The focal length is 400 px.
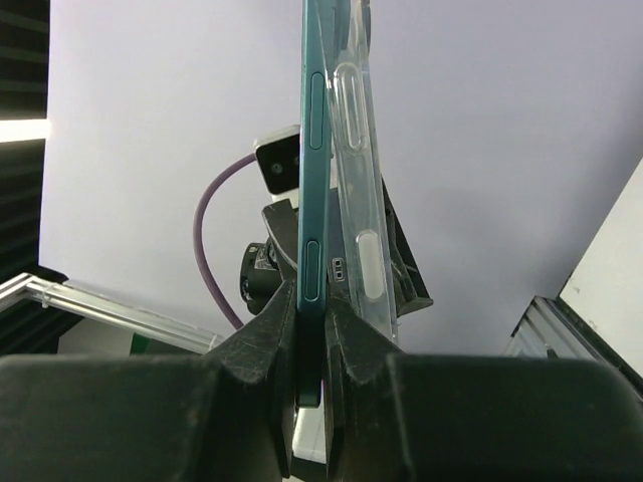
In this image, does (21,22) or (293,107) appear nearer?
(293,107)

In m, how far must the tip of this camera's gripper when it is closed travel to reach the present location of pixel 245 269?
0.21

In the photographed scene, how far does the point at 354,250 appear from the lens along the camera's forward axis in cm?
12.4

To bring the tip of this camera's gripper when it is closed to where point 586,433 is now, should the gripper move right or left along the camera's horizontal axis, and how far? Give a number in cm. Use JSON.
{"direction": "right", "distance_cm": 2.3}

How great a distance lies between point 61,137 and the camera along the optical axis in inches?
26.36

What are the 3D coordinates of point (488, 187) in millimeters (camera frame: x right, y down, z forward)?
(277, -86, 644)

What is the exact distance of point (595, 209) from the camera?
637 millimetres

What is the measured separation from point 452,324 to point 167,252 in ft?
1.78

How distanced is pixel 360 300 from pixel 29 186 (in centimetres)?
324.6

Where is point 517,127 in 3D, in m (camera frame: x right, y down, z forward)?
(0.308, -0.175, 0.609)

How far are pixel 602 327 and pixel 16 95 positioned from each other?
120.35 inches

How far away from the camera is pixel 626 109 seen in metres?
0.59

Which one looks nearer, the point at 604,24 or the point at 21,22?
the point at 604,24

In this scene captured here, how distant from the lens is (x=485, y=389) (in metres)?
0.03

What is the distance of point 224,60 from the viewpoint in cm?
59.8

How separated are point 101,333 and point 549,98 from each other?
11.890 ft

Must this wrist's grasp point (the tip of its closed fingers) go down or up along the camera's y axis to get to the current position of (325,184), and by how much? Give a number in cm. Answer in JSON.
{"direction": "up", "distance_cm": 3.4}

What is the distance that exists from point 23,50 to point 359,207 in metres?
3.06

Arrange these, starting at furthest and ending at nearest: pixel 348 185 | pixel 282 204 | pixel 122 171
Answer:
pixel 122 171, pixel 282 204, pixel 348 185

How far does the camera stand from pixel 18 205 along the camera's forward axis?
262.5cm

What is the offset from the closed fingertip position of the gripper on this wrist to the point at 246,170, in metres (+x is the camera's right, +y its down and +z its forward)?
(-0.117, -0.134, 0.505)

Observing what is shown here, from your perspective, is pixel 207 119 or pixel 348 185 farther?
pixel 207 119

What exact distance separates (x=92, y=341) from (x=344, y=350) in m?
3.76

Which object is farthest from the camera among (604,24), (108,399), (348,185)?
(604,24)

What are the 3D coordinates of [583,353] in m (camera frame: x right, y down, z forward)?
(0.370, 0.160, 0.549)

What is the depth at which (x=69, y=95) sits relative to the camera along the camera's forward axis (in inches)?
25.34

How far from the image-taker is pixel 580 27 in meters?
0.56
